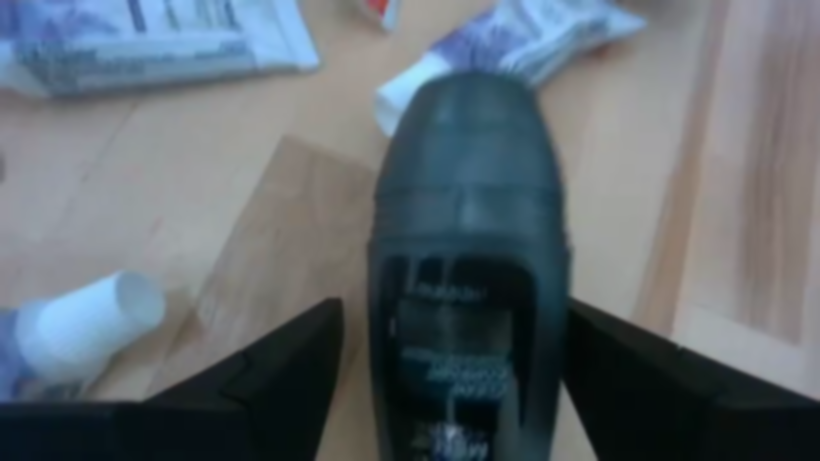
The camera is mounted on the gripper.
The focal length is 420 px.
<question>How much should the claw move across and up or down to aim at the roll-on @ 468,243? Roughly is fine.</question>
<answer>Right by 0 centimetres, then up by 3 centimetres.</answer>
